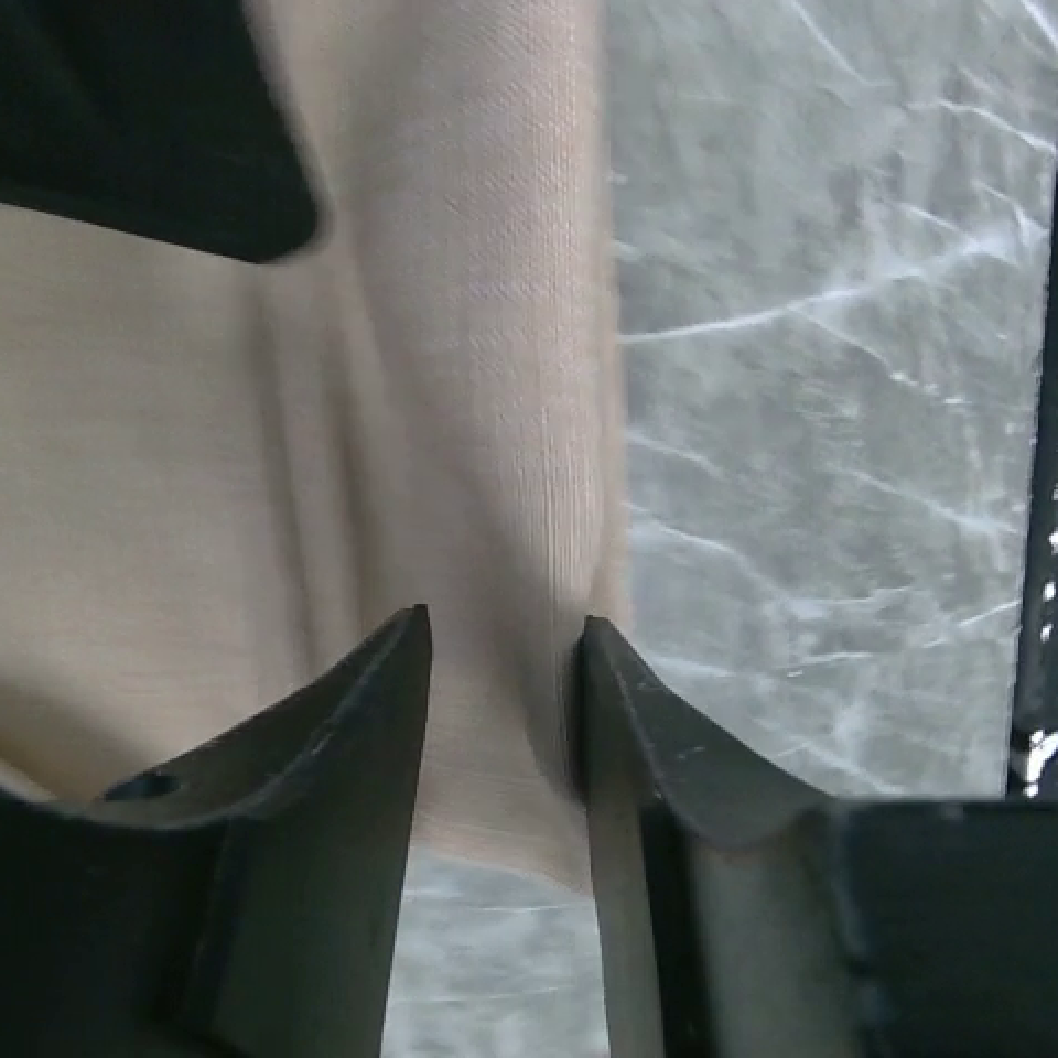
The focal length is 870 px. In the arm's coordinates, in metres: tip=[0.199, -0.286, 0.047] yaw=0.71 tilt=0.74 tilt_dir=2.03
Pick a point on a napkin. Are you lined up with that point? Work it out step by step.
Napkin: at (102, 441)
Spot straight below the gripper: (491, 617)
Gap right in the image ~ -0.068 m
Gap up in the image ~ 0.032 m
Image right, in the arm's axes = (cos(yaw), sin(yaw)) = (cos(0.71), sin(0.71)) = (0.758, 0.652)
Image up, in the arm's axes = (-sin(yaw), cos(yaw)) = (-0.652, 0.758)
Move = gap right * image right + gap up * image up = -0.068 * (0.758, 0.652) + 0.032 * (-0.652, 0.758) = (-0.072, -0.020) m
Target = tip + move = (0.199, -0.286) + (-0.072, -0.020) = (0.127, -0.306) m
Length of the move = sqrt((-0.072)**2 + (-0.020)**2) = 0.075 m
Lined up (within 0.02 m)? 0.075 >= 0.02, so no
